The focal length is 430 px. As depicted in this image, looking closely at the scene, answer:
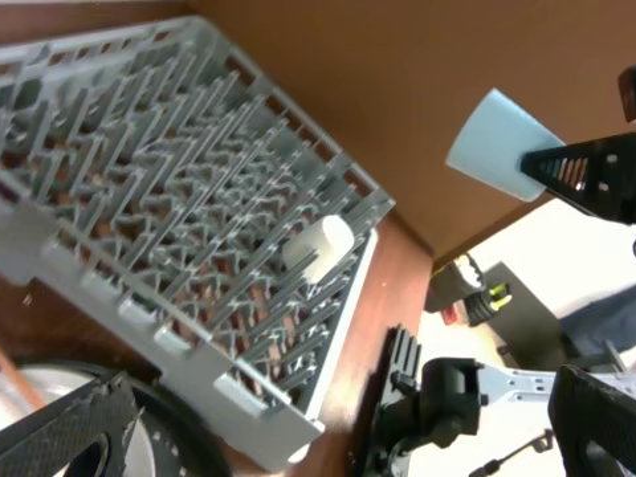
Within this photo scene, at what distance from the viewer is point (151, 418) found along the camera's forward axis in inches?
16.25

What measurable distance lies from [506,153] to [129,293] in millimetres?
351

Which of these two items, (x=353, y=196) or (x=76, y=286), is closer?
(x=76, y=286)

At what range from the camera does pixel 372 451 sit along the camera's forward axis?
530mm

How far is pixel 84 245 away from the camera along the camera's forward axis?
0.369 m

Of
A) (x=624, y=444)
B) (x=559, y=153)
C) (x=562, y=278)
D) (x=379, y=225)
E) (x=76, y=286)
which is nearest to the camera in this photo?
(x=624, y=444)

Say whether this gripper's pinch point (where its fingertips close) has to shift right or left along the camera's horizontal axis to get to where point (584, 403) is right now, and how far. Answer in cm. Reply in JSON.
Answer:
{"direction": "right", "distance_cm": 4.7}

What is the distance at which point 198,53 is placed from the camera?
735mm

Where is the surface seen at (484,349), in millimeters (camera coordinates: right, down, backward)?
(1116, 742, -2809)

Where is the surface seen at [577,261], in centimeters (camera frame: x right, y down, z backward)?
(156.0, 14.0, -248.1)

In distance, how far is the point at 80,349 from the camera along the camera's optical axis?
0.414 metres

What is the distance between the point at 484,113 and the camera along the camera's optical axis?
344 millimetres

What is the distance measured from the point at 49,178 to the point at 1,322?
16.0 centimetres

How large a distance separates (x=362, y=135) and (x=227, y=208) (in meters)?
0.435

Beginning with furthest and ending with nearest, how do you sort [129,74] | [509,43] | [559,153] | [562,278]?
[562,278], [509,43], [129,74], [559,153]

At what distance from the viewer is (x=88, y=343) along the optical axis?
422 mm

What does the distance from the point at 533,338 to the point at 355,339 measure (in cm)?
261.2

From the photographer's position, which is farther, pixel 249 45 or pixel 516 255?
pixel 516 255

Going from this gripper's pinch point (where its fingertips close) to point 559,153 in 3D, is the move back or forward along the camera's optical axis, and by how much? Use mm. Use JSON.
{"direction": "forward", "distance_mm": 240}

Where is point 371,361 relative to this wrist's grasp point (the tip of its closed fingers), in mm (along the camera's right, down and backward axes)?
(79, 156, -568)

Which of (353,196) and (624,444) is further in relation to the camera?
(353,196)

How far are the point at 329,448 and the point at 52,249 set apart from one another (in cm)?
37.3

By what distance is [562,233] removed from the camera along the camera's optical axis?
2.453 meters

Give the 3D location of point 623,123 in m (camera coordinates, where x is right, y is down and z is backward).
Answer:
(0.544, -0.204, -0.727)

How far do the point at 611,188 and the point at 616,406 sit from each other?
0.306 m

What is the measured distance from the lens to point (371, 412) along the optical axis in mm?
601

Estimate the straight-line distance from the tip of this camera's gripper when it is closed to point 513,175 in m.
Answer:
0.323
